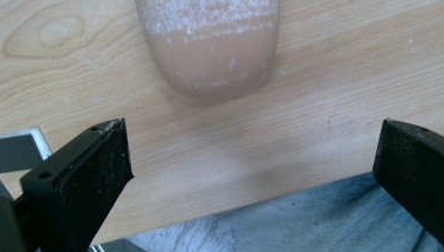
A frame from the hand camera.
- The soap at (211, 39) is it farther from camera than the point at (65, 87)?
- no
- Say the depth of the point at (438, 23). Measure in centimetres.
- Around 11.5 cm.
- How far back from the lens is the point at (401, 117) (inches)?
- Estimated at 5.2 in.
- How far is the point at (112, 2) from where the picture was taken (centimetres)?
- 11.7 cm from the camera.
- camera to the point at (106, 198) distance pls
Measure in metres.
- The point at (106, 198) sits about 0.079 m away.
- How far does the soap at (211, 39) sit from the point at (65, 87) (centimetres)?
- Roughly 8.6 cm in a straight line.
